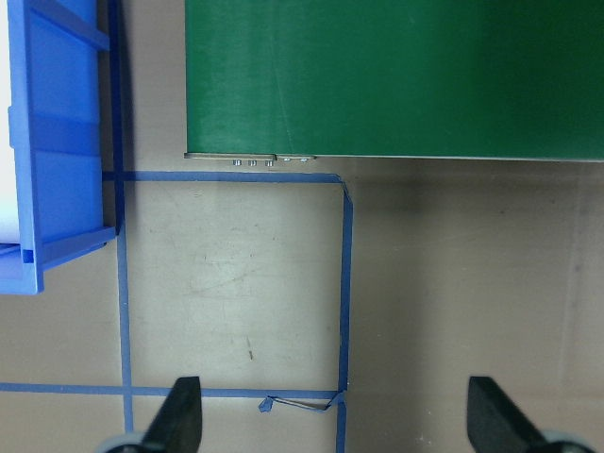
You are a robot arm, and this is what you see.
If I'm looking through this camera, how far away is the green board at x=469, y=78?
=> 37.3 centimeters
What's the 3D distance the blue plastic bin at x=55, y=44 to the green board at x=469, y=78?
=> 34.6 centimeters
